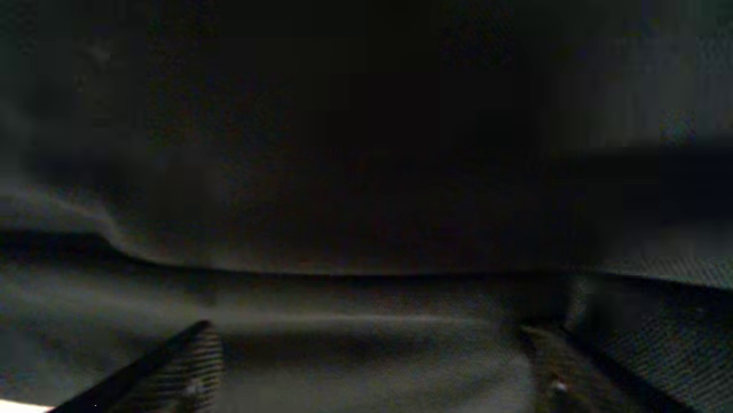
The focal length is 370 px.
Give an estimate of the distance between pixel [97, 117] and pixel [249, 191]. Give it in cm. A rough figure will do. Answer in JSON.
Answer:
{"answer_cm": 5}
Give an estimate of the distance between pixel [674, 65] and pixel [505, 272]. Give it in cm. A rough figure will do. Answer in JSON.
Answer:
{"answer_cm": 5}
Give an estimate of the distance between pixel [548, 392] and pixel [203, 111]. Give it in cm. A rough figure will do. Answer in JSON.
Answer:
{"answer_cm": 11}
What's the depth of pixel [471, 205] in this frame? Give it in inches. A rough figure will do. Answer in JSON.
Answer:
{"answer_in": 3}
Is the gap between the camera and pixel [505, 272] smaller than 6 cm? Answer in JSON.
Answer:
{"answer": false}
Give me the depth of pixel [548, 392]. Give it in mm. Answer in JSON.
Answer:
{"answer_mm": 88}
